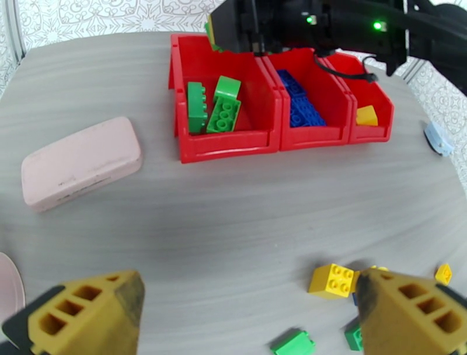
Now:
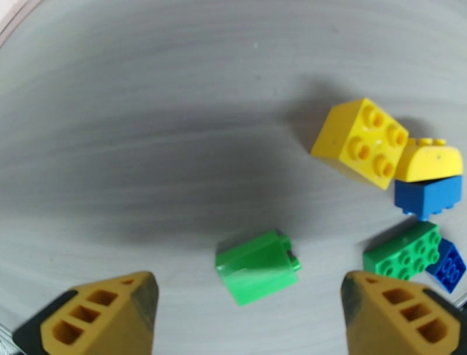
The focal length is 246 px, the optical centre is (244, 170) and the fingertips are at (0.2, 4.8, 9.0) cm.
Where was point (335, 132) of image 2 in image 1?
[320, 280]
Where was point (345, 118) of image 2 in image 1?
[324, 273]
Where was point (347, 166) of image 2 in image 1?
[329, 292]
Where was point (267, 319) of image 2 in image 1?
out of view
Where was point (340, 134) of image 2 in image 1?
[323, 280]
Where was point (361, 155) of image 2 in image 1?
[334, 286]
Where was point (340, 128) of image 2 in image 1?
[322, 277]
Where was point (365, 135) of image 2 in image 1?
[334, 278]
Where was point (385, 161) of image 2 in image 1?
[345, 286]
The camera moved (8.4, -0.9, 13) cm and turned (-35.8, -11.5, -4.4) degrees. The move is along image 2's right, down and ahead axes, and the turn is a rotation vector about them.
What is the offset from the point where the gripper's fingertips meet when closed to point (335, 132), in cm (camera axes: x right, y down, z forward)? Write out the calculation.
In image 1: (320, 280)
Lens distortion: too large to triangulate
Depth ≈ 11.2 cm
Right of the camera ≈ 4.4 cm
Down from the camera ≈ -1.8 cm
From the fingertips = (right, down, depth) − fingertips = (4.4, -1.8, 11.2) − (0.2, 4.8, 9.0) = (4.2, -6.6, 2.2) cm
If I closed now, would that point be between the fingertips? no
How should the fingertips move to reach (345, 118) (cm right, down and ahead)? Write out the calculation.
In image 1: (324, 273)
Lens distortion: too large to triangulate
Depth ≈ 10.7 cm
Right of the camera ≈ 4.8 cm
Down from the camera ≈ -2.4 cm
From the fingertips = (right, down, depth) − fingertips = (4.8, -2.4, 10.7) − (0.2, 4.8, 9.0) = (4.6, -7.2, 1.7) cm
If I closed now, would that point be between the fingertips? no
